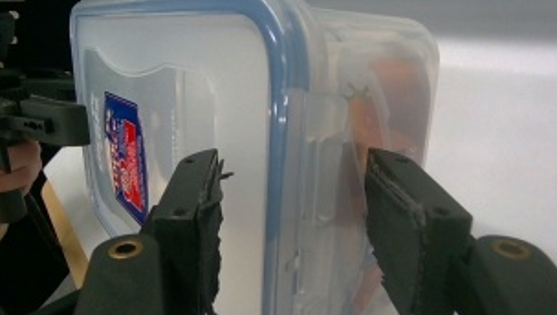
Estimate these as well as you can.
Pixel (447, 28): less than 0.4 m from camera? Yes
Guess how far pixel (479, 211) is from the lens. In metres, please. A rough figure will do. Maybe 0.17 m.
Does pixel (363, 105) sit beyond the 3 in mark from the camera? Yes
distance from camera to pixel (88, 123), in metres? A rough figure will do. Around 0.23 m.
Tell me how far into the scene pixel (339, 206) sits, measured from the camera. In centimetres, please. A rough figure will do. Roughly 9 cm from the viewpoint.
